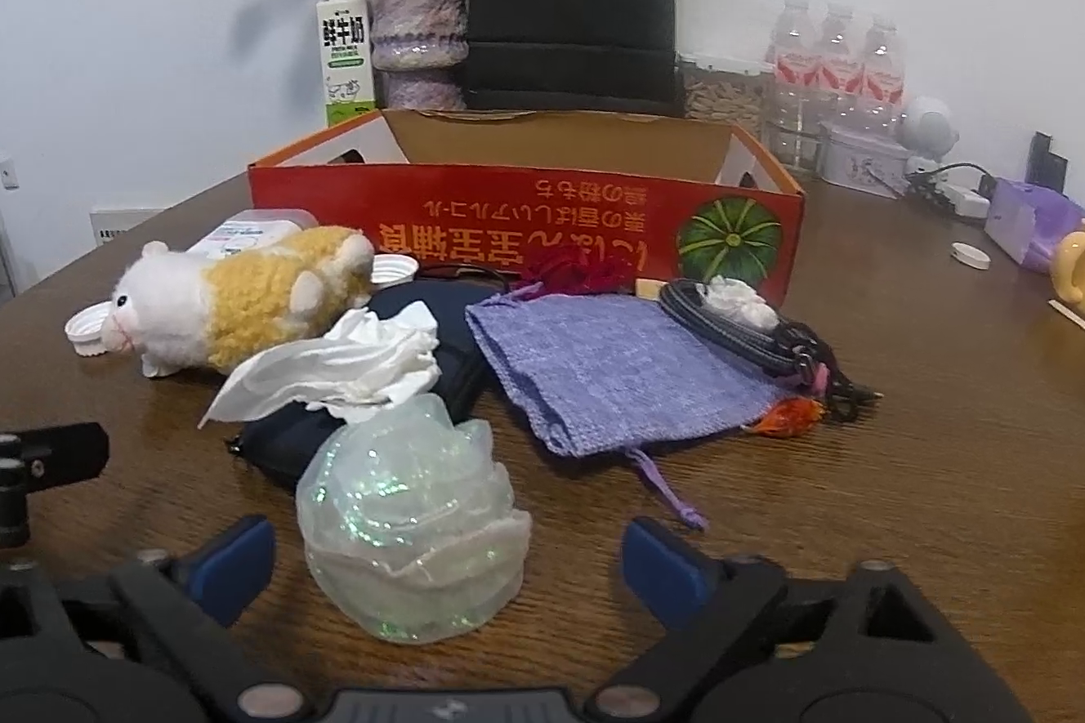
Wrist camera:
> Does the iridescent plastic wrap located at (412, 524) measure under 2 centimetres across?
Options: No | Yes
No
> the spot where the iridescent plastic wrap located at (412, 524) is: what camera-relative move (left/right, up/down, forward/back) gets the cardboard box located at (698, 200) there?
Options: 14.1 centimetres left, 12.9 centimetres down and 16.1 centimetres back | 14.1 centimetres right, 12.9 centimetres down and 16.1 centimetres back | 14.1 centimetres left, 12.9 centimetres up and 16.1 centimetres back | 14.1 centimetres right, 12.9 centimetres up and 16.1 centimetres back
14.1 centimetres left, 12.9 centimetres down and 16.1 centimetres back
